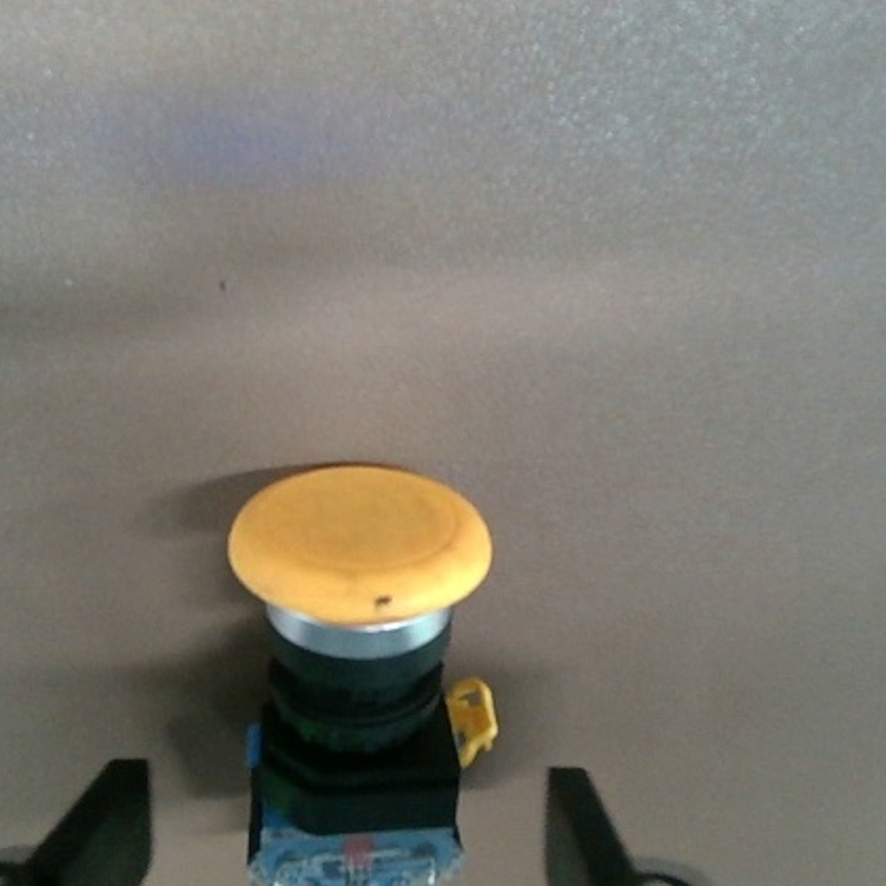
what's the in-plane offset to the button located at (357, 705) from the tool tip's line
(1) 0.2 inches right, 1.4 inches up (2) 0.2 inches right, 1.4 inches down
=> 1
